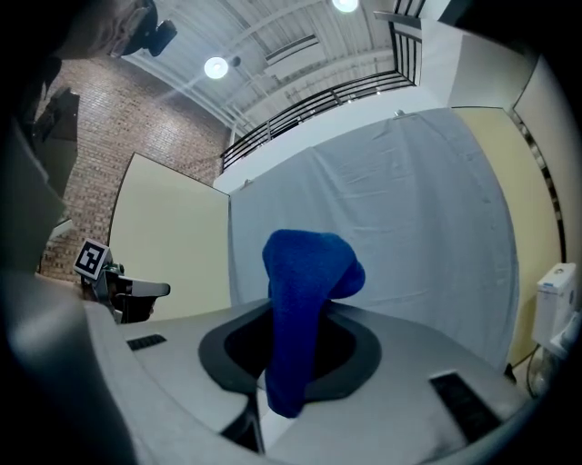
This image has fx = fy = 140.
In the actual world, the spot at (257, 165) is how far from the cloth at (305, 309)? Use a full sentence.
As the crow flies, the spot at (257, 165) to the cloth at (305, 309) is 232.9 centimeters.
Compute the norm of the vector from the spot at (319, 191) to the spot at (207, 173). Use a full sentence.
The distance separating the spot at (319, 191) and the spot at (207, 173) is roughly 315.3 centimeters.
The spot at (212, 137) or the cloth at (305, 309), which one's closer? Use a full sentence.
Of the cloth at (305, 309) and the spot at (212, 137), the camera is closer to the cloth at (305, 309).
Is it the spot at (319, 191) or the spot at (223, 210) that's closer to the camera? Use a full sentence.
Of the spot at (319, 191) and the spot at (223, 210), the lower depth value goes to the spot at (319, 191).
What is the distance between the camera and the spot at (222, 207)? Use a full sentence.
From the viewpoint of this photo, the spot at (222, 207) is 117.5 centimeters away.
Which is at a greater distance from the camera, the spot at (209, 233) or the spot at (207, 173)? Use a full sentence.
Between the spot at (207, 173) and the spot at (209, 233), the one that lies farther from the camera is the spot at (207, 173).
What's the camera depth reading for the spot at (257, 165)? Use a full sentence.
Judging by eye, the spot at (257, 165) is 205.9 centimeters from the camera.
